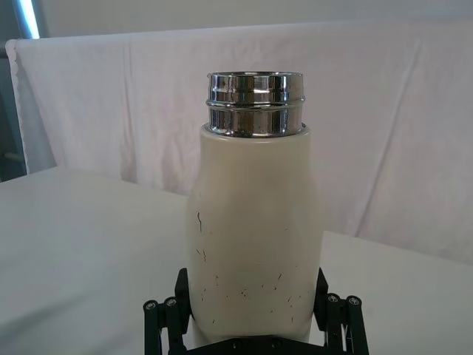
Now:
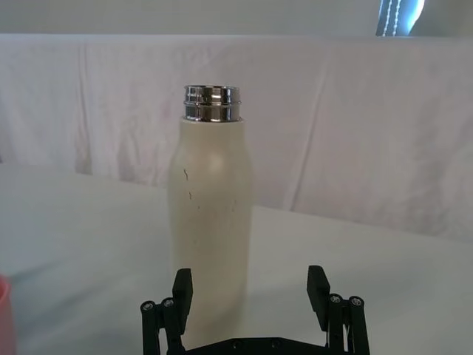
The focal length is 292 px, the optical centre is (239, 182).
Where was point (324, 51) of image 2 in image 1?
[413, 35]
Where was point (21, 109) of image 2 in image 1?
[71, 113]
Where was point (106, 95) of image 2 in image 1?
[150, 97]
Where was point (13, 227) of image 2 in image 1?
[49, 245]
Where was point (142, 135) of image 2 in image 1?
[186, 141]
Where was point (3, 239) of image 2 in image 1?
[36, 260]
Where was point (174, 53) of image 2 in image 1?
[222, 48]
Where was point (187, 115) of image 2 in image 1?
moved
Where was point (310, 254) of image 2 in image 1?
[391, 305]
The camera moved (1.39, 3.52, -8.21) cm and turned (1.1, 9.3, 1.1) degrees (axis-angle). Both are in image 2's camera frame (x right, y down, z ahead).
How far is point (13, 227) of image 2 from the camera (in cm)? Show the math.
In image 1: (49, 245)
Lens distortion: small
Corrected for the turn = (49, 245) rotated by (-1.1, -9.3, -1.1) degrees = (-27, 264)
Disparity in x = -27 - 13 = -40 px
Pixels from centre = -27 - 239 = -266 px
Depth = (focal length * move right - pixels from centre * move ahead) / disparity = (292 * 1.39 - (-266) * (-8.21)) / (-40) = (405.88 - 2183.86) / (-40) = -1777.98 / (-40) = 44.4 cm
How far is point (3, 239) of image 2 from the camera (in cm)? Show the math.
In image 1: (36, 260)
Lens distortion: small
Corrected for the turn = (36, 260) rotated by (-1.1, -9.3, -1.1) degrees = (-44, 283)
Disparity in x = -44 - 3 = -47 px
Pixels from centre = -44 - 239 = -283 px
Depth = (focal length * move right - pixels from centre * move ahead) / disparity = (292 * 1.39 - (-283) * (-8.21)) / (-47) = (405.88 - 2323.43) / (-47) = -1917.55 / (-47) = 40.8 cm
